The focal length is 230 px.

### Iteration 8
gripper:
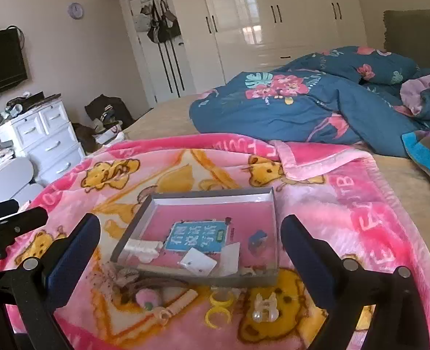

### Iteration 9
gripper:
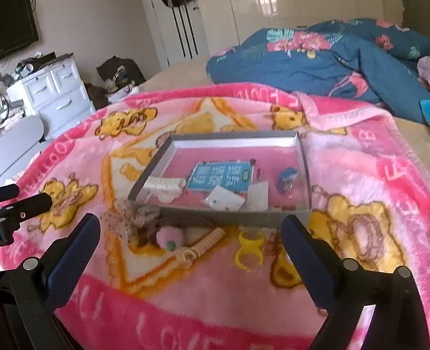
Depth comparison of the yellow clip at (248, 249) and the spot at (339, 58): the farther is the spot at (339, 58).
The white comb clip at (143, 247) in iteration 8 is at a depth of 0.394 metres.
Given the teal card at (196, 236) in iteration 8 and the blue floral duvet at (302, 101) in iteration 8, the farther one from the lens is the blue floral duvet.
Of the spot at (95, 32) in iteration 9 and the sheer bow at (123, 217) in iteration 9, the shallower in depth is the sheer bow at (123, 217) in iteration 9.
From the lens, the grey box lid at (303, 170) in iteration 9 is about 0.387 metres away.
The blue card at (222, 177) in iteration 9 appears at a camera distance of 0.433 metres.
